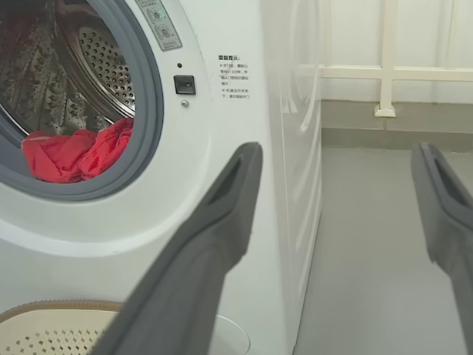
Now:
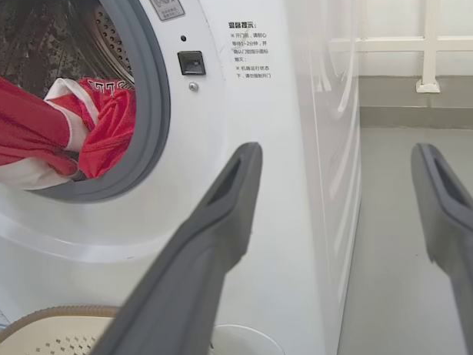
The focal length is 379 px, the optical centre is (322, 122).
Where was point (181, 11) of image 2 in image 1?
[179, 44]
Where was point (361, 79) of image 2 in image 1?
[323, 102]
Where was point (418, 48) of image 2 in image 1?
[376, 76]
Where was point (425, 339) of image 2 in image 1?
[374, 331]
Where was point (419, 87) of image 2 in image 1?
[377, 111]
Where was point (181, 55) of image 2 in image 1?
[176, 78]
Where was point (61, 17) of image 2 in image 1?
[47, 36]
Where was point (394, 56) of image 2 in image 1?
[355, 82]
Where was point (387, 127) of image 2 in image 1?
[346, 147]
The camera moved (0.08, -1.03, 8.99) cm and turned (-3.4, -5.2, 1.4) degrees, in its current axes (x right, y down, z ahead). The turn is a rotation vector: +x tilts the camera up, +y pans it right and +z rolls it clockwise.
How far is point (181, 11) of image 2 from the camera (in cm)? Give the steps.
Same point in image 1: (179, 44)
Lens distortion: small
Without the rotation = (179, 44) rotated by (3.4, 5.2, -1.4) degrees = (213, 26)
Shift in x = 213 − 181 = 32 px
Pixels from centre = 213 − 322 = -109 px
Depth = (focal length × move right − pixels from centre × move ahead) / shift = (379 × 0.08 − (-109) × 8.99) / 32 = (30.32 − (-979.91)) / 32 = 1010.23 / 32 = 31.6 cm
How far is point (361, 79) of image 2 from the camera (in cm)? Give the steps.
Same point in image 1: (323, 102)
Lens distortion: small
Without the rotation = (323, 102) rotated by (3.4, 5.2, -1.4) degrees = (357, 79)
Shift in x = 357 − 361 = -4 px, too small to triangulate
Depth by eye ≈ 132.9 cm
